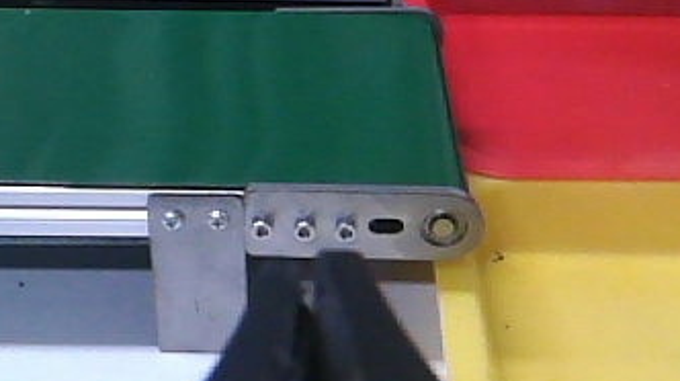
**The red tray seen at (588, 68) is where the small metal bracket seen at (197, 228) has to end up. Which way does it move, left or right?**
Right

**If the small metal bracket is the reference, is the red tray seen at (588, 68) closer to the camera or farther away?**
Farther

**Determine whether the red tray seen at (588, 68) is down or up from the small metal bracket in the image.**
Up

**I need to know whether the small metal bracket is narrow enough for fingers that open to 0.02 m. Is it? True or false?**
False

